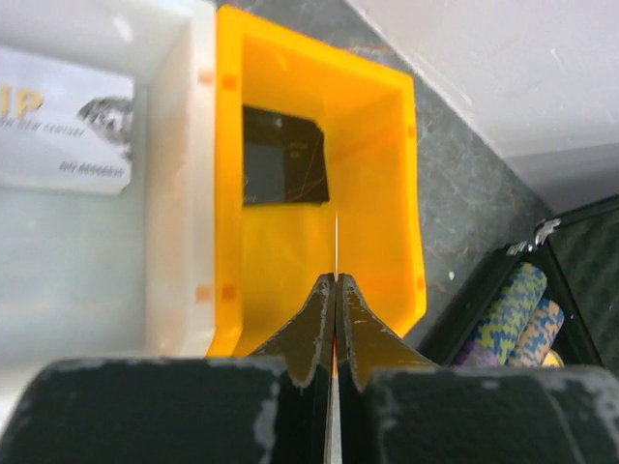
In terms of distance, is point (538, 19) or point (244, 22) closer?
point (244, 22)

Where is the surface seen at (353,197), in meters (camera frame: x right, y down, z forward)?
(0.029, -0.022, 0.272)

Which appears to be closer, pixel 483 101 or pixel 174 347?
pixel 174 347

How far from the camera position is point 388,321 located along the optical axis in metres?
0.245

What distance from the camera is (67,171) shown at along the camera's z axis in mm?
193

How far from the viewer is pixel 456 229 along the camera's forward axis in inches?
14.75

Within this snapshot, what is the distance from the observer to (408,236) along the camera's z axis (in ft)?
0.765

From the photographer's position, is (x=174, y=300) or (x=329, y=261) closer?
(x=174, y=300)

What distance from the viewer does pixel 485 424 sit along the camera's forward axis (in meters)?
0.029

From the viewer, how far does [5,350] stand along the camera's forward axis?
195 mm

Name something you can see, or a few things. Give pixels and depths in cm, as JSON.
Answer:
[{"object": "black credit card", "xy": [284, 155], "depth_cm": 27.4}, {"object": "yellow bin", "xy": [380, 193], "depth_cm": 25.1}, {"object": "white tray", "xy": [168, 193], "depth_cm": 19.5}, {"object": "grey VIP card", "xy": [22, 116], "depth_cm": 18.6}]

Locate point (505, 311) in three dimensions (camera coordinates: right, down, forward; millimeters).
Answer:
(165, 67, 340)

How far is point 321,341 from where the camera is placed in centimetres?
8.8

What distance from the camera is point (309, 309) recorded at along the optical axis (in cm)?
10.9

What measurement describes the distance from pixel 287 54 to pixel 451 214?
232 mm

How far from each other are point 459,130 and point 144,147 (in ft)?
0.946

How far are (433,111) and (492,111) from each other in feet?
0.199

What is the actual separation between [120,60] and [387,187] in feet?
0.500
